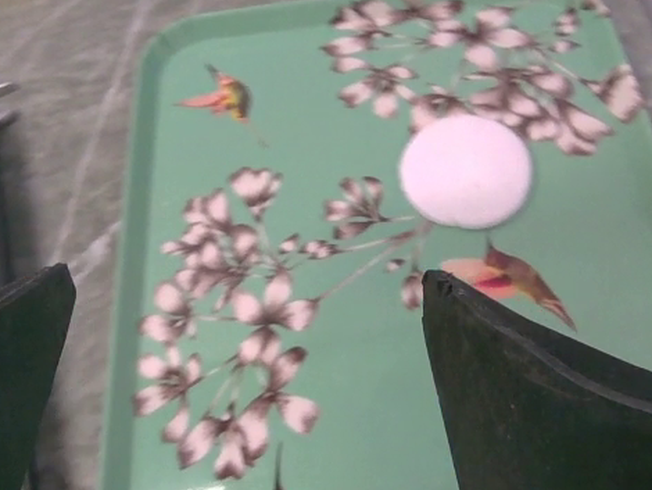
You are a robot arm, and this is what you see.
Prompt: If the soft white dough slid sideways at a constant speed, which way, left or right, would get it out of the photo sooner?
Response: Right.

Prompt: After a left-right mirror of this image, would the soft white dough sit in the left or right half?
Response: Left.

